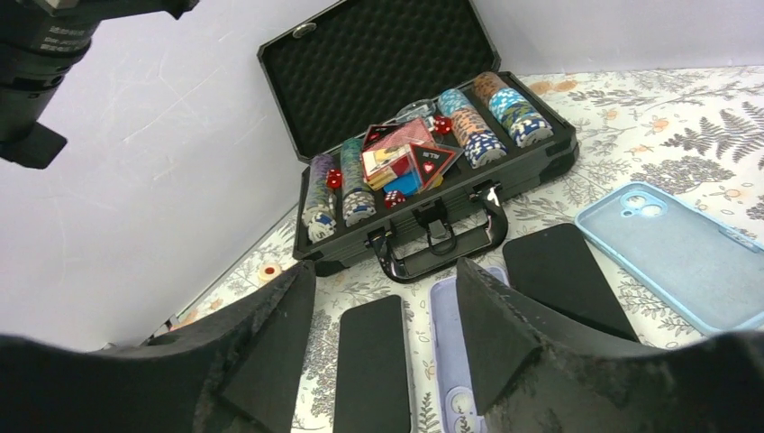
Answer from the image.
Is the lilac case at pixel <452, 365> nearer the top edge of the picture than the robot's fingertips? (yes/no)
No.
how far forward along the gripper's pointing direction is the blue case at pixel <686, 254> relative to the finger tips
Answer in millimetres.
About 91 millimetres.
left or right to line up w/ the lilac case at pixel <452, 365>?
Right.
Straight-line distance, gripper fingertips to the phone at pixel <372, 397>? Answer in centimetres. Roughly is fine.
About 22 centimetres.
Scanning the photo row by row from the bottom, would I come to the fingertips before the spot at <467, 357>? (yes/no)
No.
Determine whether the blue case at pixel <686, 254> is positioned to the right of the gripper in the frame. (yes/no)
Yes.
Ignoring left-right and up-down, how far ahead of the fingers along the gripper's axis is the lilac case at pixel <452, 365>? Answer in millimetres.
About 33 millimetres.
